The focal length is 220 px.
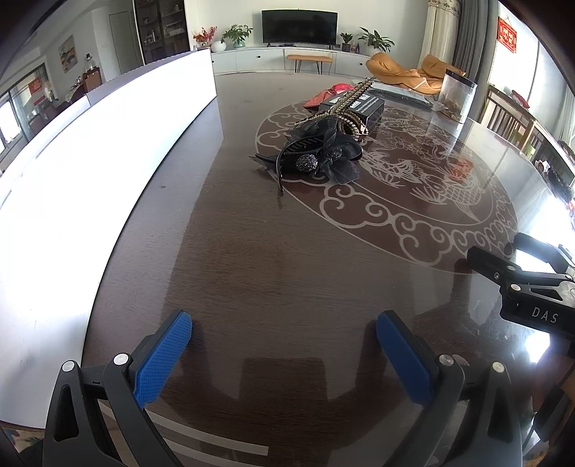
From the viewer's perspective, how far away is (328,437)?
81 millimetres

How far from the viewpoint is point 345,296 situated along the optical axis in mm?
124

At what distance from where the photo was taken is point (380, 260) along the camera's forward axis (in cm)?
13.7

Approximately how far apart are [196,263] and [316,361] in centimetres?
9.5

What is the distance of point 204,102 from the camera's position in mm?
282

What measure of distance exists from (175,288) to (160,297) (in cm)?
1.2

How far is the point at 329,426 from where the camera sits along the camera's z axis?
84 millimetres

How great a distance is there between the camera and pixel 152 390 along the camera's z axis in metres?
0.062

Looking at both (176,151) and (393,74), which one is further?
(393,74)

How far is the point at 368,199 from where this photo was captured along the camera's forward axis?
167mm

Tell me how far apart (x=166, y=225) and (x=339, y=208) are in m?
0.134

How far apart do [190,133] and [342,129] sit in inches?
7.35

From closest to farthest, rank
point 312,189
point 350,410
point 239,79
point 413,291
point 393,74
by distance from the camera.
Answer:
point 350,410 < point 413,291 < point 312,189 < point 239,79 < point 393,74

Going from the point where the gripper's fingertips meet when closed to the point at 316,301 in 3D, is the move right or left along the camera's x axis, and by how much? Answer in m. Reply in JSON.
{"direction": "right", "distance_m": 0.020}

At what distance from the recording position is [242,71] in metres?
2.090

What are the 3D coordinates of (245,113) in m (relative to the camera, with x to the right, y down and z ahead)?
(-0.050, -0.188, 0.264)

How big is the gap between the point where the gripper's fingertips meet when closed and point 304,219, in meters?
0.063

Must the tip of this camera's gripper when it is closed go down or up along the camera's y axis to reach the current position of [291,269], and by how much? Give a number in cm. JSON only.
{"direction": "up", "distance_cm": 2.2}

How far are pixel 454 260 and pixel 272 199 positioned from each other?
0.154 meters

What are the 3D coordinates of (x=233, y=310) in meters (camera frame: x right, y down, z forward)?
(-0.027, 0.035, 0.120)

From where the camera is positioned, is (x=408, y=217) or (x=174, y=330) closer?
(x=174, y=330)

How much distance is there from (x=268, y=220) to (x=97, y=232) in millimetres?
132

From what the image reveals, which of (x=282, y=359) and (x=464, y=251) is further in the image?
(x=464, y=251)

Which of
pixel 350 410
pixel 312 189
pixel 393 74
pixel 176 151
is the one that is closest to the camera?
pixel 350 410

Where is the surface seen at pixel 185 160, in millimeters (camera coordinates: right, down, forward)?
(-101, -93, 203)

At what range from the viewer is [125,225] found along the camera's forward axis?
15.7cm

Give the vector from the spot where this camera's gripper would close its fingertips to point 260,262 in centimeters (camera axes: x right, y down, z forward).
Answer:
(-1.3, -2.6, 0.7)
